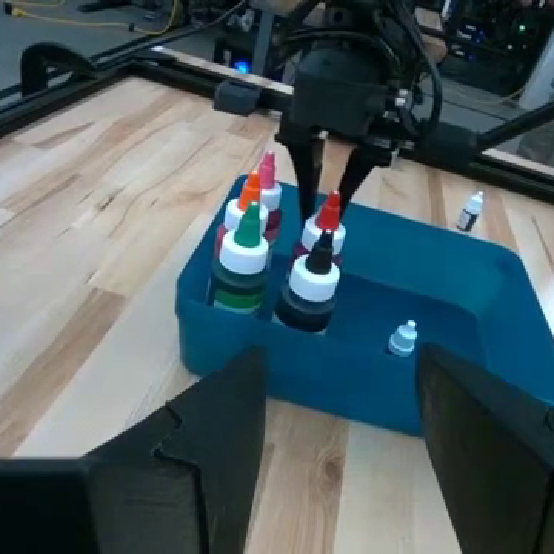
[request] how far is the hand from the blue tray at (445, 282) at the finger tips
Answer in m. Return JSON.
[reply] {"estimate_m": 0.375}
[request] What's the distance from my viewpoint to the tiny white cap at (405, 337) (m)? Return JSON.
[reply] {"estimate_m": 0.348}
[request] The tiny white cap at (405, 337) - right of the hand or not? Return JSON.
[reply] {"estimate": true}
